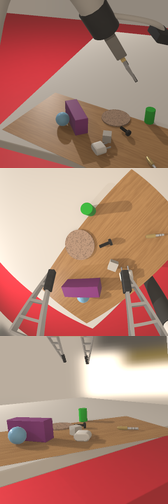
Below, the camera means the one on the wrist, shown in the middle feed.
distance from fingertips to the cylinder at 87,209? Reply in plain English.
I estimate 17.6 centimetres.
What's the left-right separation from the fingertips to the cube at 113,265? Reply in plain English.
Close to 5.6 centimetres right.
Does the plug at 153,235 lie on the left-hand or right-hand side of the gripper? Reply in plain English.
From what I can see, right.
